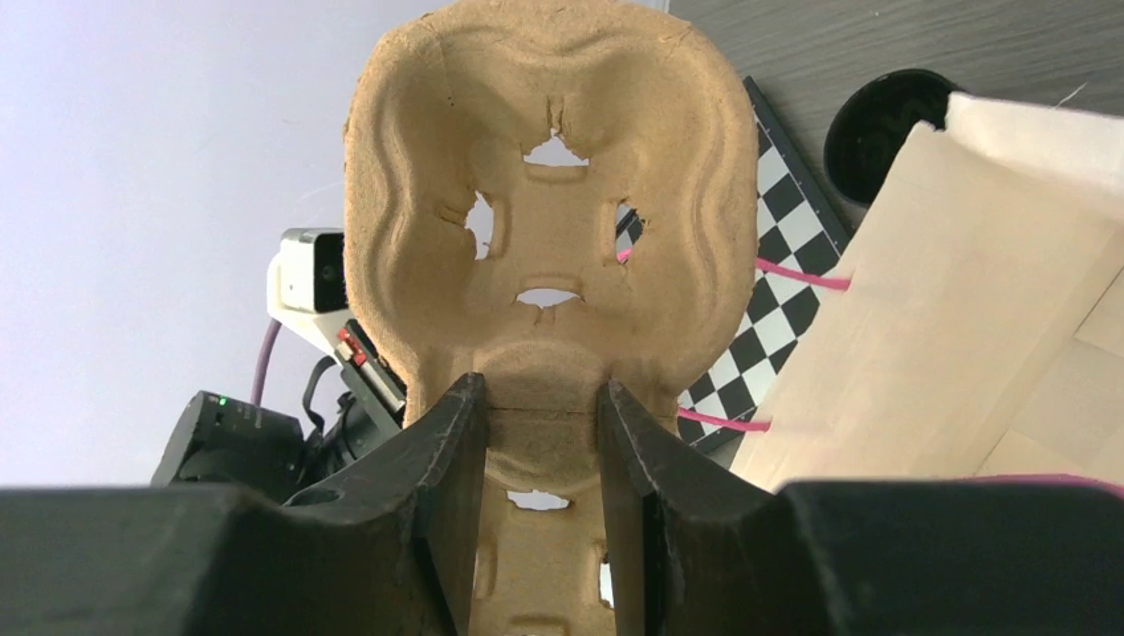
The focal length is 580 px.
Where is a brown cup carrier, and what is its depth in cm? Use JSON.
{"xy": [505, 72], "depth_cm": 14.9}
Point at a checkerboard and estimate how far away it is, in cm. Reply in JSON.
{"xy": [802, 232], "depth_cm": 52.6}
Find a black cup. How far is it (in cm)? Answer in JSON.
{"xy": [903, 100], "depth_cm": 39.1}
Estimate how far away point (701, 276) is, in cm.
14.5
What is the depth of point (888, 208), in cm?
22.5
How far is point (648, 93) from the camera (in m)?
0.153
